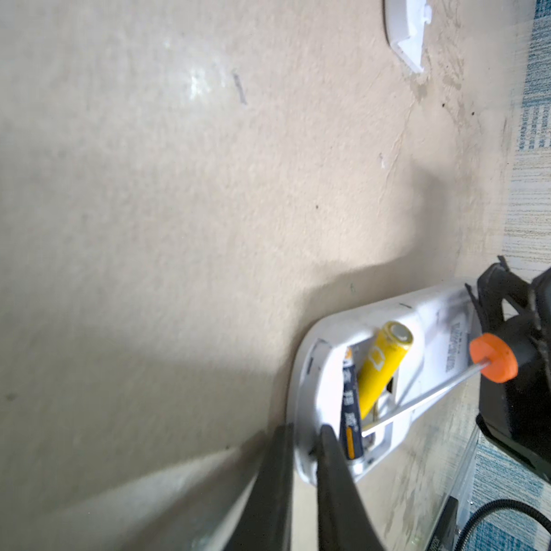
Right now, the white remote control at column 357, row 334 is 0.036 m from the gripper tips.
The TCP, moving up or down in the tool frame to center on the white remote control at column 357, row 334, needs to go 0.023 m up.
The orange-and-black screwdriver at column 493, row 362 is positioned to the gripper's right.
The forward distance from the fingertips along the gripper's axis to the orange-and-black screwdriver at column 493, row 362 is 0.036 m.
